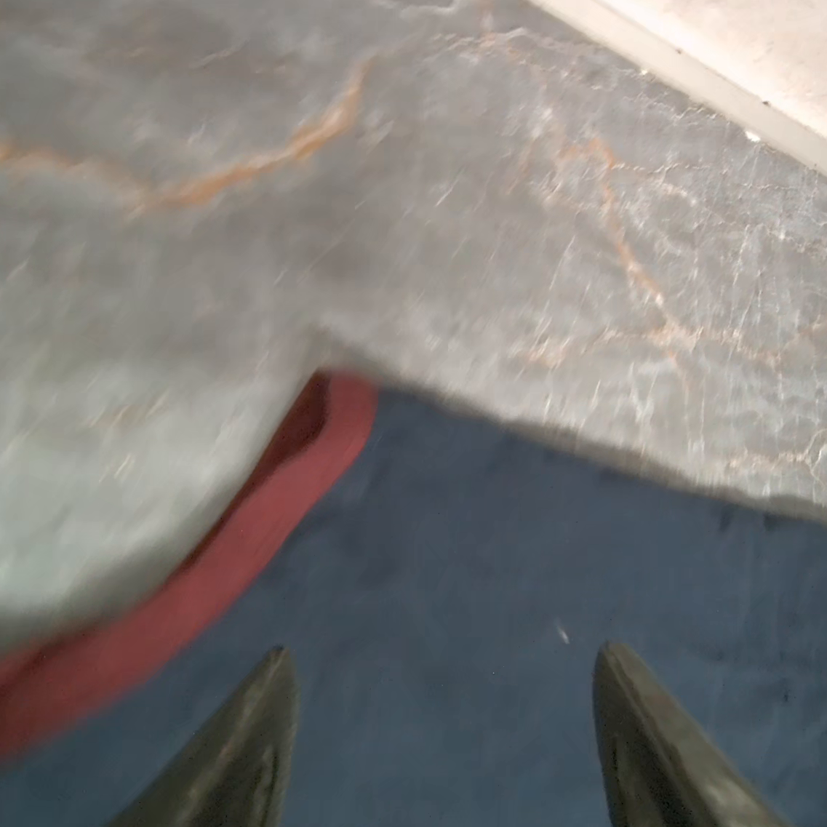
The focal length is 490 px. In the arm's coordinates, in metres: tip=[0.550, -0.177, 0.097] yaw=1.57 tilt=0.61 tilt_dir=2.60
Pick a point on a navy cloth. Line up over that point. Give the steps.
Navy cloth: pixel (445, 593)
Spot straight below the gripper: (364, 576)
Offset right in the image ~ 0.030 m
Offset up in the image ~ -0.009 m
Image right, in the arm's axes = (cos(yaw), sin(yaw)) = (cos(1.57), sin(1.57)) = (0.001, 1.000)
Image up, in the arm's axes = (-sin(yaw), cos(yaw)) = (-1.000, 0.001)
Move = offset right * image right + offset up * image up = 0.030 * (0.001, 1.000) + (-0.009) * (-1.000, 0.001) = (0.009, 0.030) m
Goal = tip + move = (0.550, -0.177) + (0.009, 0.030) = (0.559, -0.147) m
Distance to move = sqrt(0.009**2 + 0.030**2) = 0.031 m
Lined up before the move (within 0.02 m)? 0.031 >= 0.02, so no
